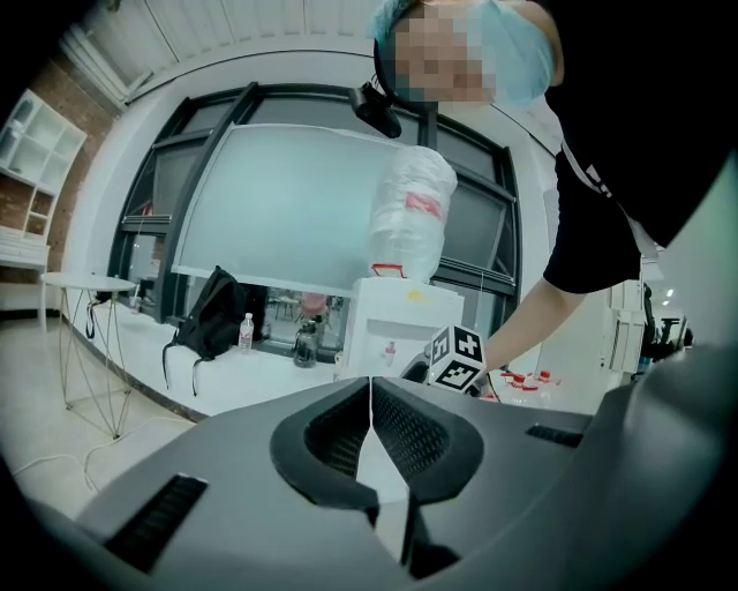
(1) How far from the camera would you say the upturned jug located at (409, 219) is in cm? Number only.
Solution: 49.7
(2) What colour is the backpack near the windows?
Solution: Black
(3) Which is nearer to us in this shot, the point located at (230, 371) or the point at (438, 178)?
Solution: point at (438, 178)
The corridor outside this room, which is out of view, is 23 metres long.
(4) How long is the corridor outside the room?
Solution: 23 metres
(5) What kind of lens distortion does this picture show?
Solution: It has a strong fisheye look, with curved lines and dark corners.
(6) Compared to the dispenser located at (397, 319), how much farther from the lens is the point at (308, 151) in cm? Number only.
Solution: 62.3
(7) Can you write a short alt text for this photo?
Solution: Fisheye view over a gripper of a person with a blurred-out face reaching out beside a water dispenser in a room with large windows.
